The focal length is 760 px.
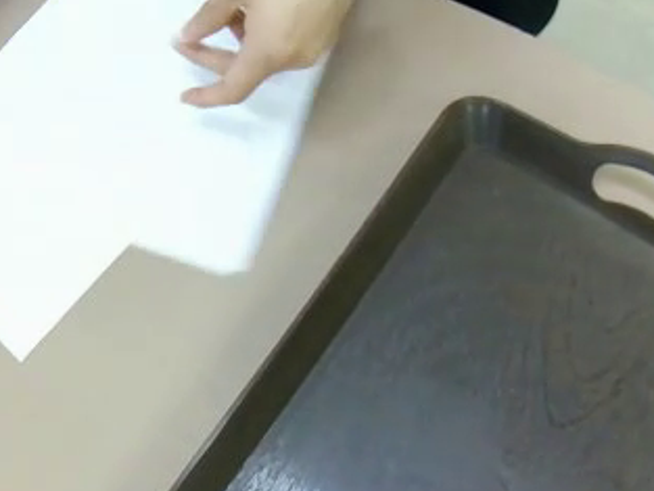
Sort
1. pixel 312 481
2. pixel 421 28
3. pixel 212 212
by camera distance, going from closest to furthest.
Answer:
1. pixel 312 481
2. pixel 212 212
3. pixel 421 28

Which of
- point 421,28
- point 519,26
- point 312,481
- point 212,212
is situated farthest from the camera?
point 519,26

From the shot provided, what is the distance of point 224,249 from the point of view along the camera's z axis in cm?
48.0

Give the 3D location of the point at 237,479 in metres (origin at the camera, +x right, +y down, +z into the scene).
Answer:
(-0.050, 0.133, 0.416)

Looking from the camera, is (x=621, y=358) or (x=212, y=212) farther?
(x=212, y=212)

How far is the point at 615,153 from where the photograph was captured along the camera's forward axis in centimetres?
45.1

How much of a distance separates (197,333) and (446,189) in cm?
18.1

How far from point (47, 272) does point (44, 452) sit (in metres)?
0.124

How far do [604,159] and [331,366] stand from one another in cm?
21.3

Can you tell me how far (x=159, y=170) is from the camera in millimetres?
511

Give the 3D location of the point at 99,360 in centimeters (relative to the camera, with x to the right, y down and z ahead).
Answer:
(-14.3, 7.2, 45.8)

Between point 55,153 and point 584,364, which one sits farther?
point 55,153

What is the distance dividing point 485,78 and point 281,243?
0.608 ft

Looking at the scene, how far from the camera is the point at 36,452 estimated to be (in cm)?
43.6

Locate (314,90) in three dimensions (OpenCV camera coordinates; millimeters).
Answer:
(-7, -108, 524)

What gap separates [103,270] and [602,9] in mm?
1430

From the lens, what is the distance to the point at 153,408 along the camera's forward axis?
0.441 meters

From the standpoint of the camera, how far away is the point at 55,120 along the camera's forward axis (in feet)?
1.777

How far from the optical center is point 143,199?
503 mm

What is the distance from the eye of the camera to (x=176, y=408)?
440 millimetres

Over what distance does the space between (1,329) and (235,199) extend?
0.594ft

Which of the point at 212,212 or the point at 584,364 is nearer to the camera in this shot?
the point at 584,364

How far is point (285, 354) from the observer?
42.4 cm
